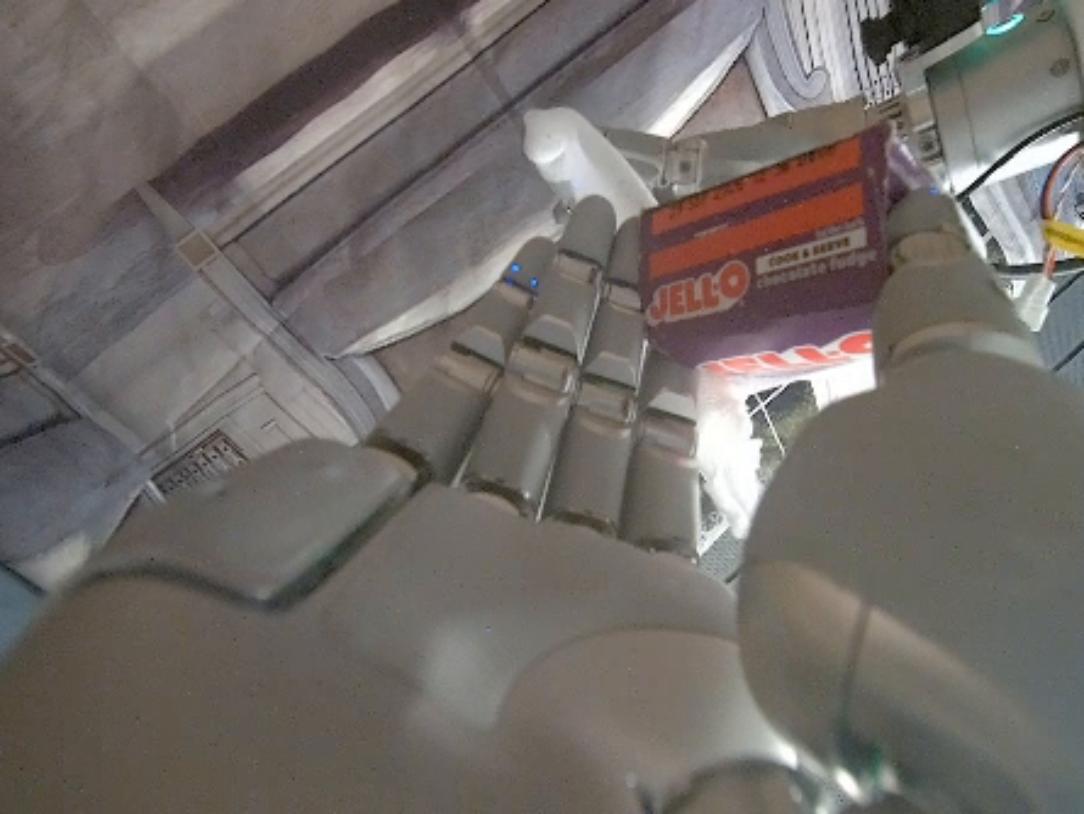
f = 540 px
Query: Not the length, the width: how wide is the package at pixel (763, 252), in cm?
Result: roughly 5 cm
